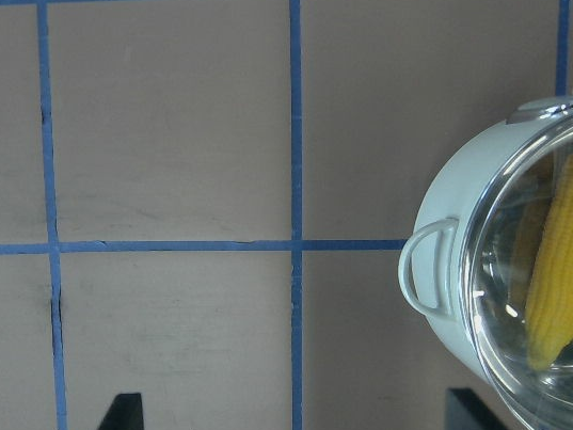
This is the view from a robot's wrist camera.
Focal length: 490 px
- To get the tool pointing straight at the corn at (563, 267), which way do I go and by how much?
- Right: 22.7cm and up: 0.2cm
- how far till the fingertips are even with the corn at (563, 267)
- 21.8cm
